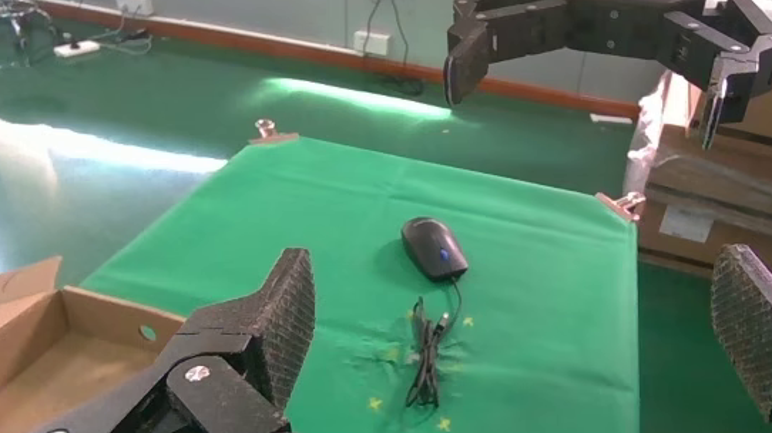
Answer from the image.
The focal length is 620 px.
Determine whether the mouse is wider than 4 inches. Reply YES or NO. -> NO
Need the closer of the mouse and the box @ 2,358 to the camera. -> box
